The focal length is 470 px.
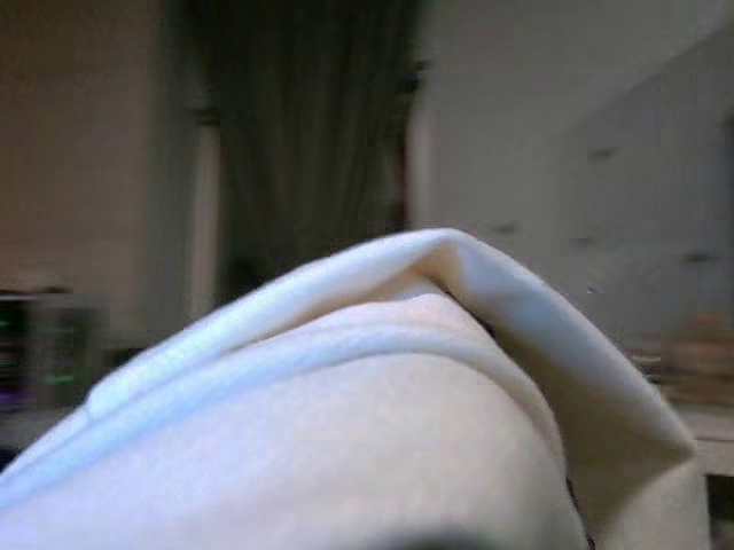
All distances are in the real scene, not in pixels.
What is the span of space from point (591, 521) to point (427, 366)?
0.054 m

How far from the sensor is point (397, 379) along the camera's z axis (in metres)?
0.068

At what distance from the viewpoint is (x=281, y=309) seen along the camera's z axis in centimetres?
7.7

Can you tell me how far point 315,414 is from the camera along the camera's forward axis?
6.2 centimetres

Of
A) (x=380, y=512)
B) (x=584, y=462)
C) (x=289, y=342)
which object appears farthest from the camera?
(x=584, y=462)

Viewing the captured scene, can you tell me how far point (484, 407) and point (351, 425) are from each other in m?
0.020

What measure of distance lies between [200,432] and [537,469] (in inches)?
1.78

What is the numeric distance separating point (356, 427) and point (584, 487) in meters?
0.063

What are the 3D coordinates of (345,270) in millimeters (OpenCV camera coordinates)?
(-4, 0, 79)

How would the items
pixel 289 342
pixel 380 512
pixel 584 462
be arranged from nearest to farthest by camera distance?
pixel 380 512 → pixel 289 342 → pixel 584 462

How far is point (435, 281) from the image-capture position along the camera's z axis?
0.084 meters

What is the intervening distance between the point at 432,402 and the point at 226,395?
29mm

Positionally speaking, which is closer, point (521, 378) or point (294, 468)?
point (294, 468)

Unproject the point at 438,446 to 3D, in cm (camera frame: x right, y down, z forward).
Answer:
(0.9, 2.2, 5.9)

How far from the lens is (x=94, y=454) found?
0.062 meters

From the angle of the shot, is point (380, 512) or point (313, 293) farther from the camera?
point (313, 293)

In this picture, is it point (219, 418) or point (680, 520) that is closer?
point (219, 418)

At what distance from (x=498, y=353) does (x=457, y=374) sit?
12 millimetres

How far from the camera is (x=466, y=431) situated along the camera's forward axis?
61mm

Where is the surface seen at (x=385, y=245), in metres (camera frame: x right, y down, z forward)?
(0.003, -0.004, 0.080)

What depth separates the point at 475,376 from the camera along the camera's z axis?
0.072 metres

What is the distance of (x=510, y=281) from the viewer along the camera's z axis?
0.084 metres

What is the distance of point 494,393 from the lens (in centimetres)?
7.0
